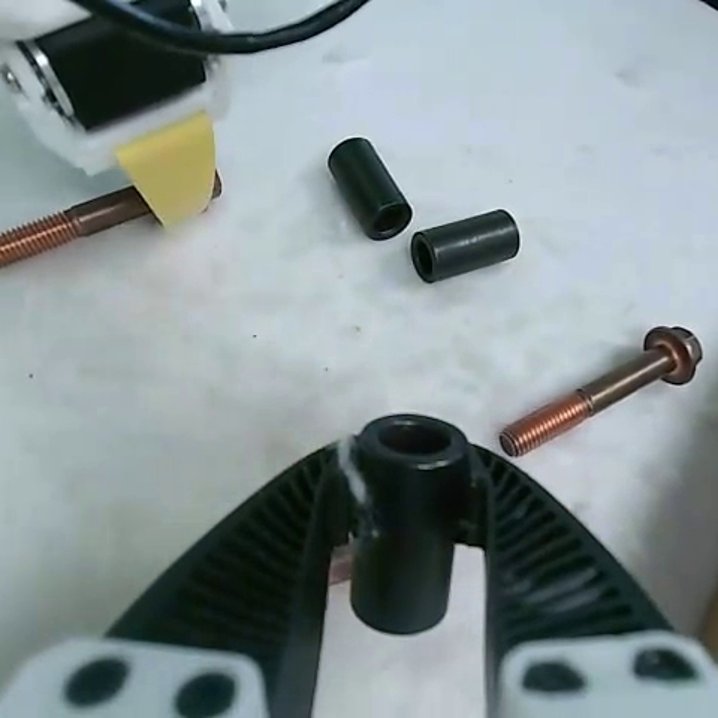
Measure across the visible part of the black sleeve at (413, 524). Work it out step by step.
Real size ≈ 4.1 cm
Edge pixels: (403, 415), (423, 630)
Size in pixels = √((423 − 403)² + (630 − 415)²) = 216 px
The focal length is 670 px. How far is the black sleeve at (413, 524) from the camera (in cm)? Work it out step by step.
Depth = focal length × real size / size in pixels = 670 × 4.1 / 216 = 12.7 cm
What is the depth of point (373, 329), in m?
0.214
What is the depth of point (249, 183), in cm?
23.6
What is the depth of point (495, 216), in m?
0.230
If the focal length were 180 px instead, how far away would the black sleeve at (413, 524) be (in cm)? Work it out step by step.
Depth = focal length × real size / size in pixels = 180 × 4.1 / 216 = 3.4 cm
